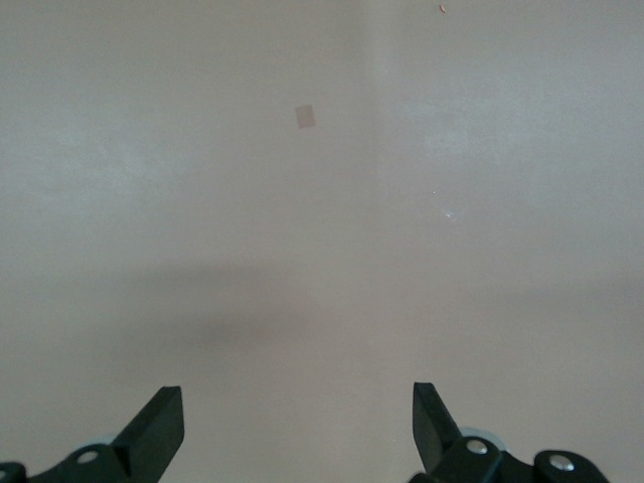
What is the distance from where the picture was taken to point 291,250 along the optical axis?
0.570 meters

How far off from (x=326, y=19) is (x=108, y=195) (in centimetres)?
39.5

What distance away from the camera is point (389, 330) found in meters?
0.585

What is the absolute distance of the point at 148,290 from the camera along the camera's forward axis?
1.915ft

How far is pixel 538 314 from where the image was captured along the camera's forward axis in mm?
576

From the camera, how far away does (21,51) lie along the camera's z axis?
53.6 cm

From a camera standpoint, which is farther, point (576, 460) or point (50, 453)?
point (50, 453)

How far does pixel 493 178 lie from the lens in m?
0.548

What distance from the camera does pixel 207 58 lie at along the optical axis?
20.95 inches

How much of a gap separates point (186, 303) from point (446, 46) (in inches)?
20.41

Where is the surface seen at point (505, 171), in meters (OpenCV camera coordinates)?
(0.254, -0.105, 0.546)

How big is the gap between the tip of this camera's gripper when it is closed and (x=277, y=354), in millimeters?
447

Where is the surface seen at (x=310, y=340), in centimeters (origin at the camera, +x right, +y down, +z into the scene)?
(-2.2, 14.3, 59.0)

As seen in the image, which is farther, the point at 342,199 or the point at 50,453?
the point at 50,453

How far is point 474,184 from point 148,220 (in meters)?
0.472

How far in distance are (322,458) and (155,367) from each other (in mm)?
300

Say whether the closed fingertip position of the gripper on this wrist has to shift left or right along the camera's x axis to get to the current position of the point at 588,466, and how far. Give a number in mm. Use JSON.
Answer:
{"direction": "right", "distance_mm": 74}

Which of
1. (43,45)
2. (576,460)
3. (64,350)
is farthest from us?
(64,350)

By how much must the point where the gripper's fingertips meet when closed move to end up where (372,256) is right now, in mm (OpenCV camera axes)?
(80, -47, 404)

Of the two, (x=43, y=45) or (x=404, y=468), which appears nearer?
(x=43, y=45)

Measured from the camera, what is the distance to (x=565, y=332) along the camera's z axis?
579 mm

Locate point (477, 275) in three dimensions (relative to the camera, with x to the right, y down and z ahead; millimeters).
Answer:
(223, 43, 569)

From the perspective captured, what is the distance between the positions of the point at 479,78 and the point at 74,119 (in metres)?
0.568

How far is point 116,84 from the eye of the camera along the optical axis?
0.540m

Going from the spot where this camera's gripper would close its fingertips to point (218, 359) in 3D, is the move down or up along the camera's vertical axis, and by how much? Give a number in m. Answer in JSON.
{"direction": "down", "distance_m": 0.113}

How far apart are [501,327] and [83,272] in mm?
633

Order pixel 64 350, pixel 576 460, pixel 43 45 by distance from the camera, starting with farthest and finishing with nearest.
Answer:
pixel 64 350 → pixel 43 45 → pixel 576 460
